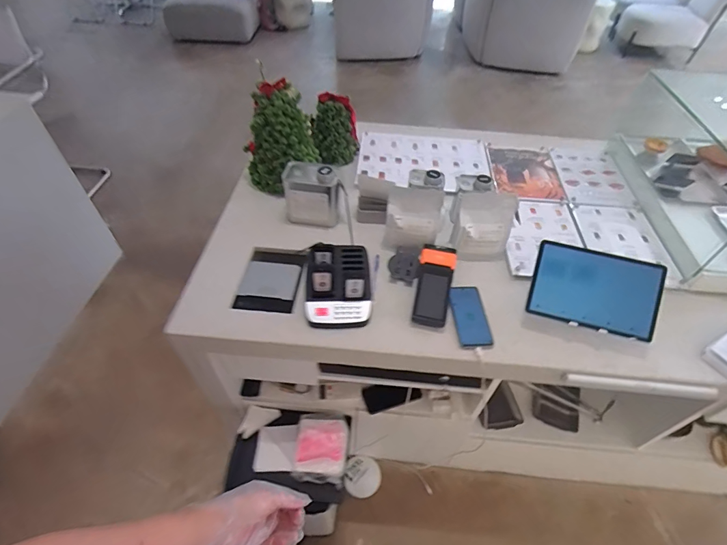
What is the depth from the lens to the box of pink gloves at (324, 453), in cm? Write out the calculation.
Edges: (320, 415), (320, 482)
Physical size across the view ≈ 17.6 cm
Size in the image = 482 − 415 = 67 px
Focal length ≈ 390 px
Depth = focal length × physical size / size in the image = 390 × 17.6 / 67 = 102.4 cm
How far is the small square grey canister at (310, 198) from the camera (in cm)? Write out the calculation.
Edges: (310, 163), (310, 226)
Physical size across the view ≈ 16.8 cm
Size in the image = 226 − 163 = 63 px
Depth = focal length × physical size / size in the image = 390 × 16.8 / 63 = 104.0 cm
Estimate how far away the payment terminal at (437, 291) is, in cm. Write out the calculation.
Edges: (439, 246), (426, 326)
Physical size across the view ≈ 18.9 cm
Size in the image = √((439 − 426)² + (326 − 246)²) = 81 px
Depth = focal length × physical size / size in the image = 390 × 18.9 / 81 = 91.0 cm
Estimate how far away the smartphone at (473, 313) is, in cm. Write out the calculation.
Edges: (461, 286), (478, 347)
Physical size across the view ≈ 14.1 cm
Size in the image = √((478 − 461)² + (347 − 286)²) = 63 px
Depth = focal length × physical size / size in the image = 390 × 14.1 / 63 = 87.3 cm
